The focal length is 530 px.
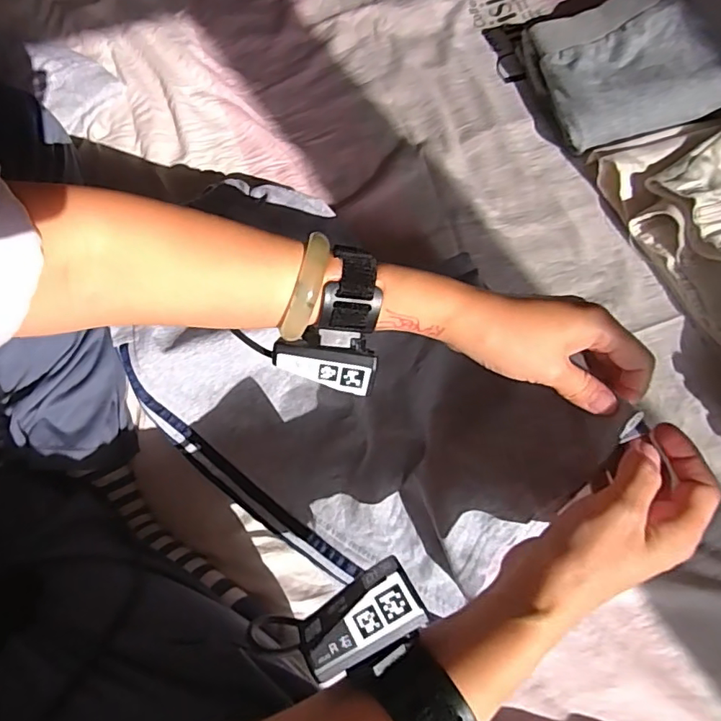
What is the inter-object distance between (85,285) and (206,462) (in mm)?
231

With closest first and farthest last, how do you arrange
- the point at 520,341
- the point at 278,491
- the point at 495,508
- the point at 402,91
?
the point at 520,341 → the point at 495,508 → the point at 278,491 → the point at 402,91

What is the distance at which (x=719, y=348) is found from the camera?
58.2 centimetres

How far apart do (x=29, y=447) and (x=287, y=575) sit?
0.247 m

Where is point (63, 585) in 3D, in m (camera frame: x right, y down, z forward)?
(-0.219, 0.164, 0.370)

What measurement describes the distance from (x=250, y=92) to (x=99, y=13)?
0.236m

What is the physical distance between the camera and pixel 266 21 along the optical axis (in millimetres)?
644

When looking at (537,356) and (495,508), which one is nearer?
(537,356)

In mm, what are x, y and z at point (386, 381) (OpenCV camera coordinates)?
(18, 17, 478)

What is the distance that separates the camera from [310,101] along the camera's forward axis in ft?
2.018

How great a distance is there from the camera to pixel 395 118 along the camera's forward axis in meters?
0.624

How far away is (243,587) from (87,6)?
70.8 cm

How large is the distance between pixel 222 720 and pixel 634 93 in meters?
0.697

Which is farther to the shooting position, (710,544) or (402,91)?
(402,91)

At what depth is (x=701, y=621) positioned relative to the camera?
0.483m

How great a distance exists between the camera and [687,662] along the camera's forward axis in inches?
18.64

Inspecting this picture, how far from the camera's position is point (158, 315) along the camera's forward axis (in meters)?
0.298

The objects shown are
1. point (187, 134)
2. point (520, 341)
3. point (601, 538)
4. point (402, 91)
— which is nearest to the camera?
point (601, 538)

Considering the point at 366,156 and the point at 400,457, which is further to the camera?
the point at 366,156

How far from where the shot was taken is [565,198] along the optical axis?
2.015ft

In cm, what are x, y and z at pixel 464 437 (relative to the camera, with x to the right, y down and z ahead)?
(7.3, 5.6, 41.4)

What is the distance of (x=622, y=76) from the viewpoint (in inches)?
24.74

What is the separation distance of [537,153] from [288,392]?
0.413m
